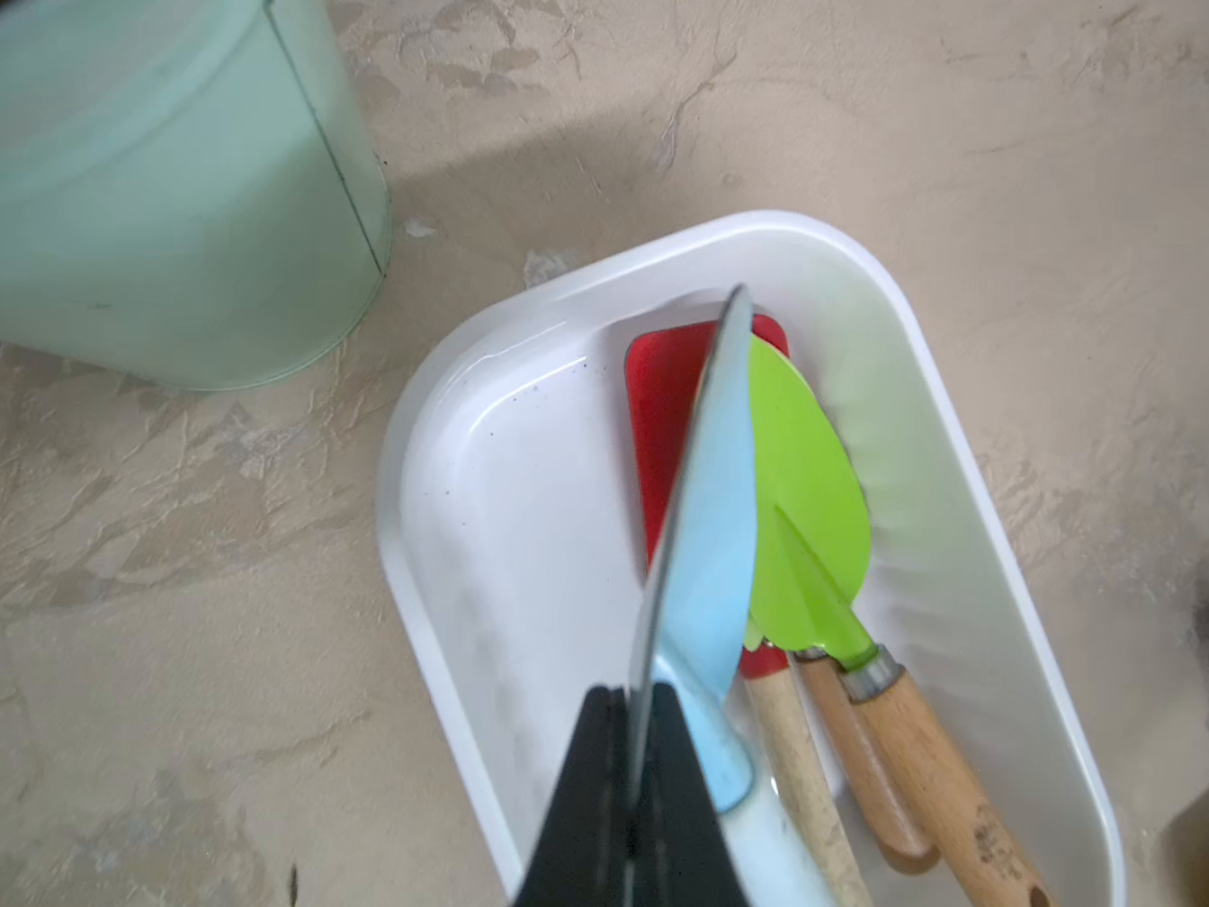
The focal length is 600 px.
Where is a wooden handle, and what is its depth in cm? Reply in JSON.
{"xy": [996, 873], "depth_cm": 18.0}
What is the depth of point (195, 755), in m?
0.17
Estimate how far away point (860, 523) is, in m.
0.23
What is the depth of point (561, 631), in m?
0.20
